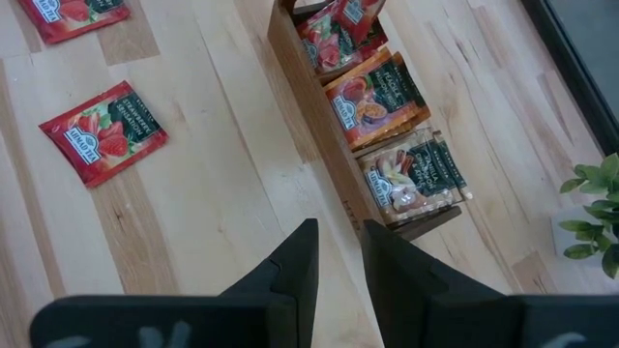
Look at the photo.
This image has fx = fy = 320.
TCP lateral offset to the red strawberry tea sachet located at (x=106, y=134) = 0.18m left
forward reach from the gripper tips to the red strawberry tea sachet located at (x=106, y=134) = 0.16m
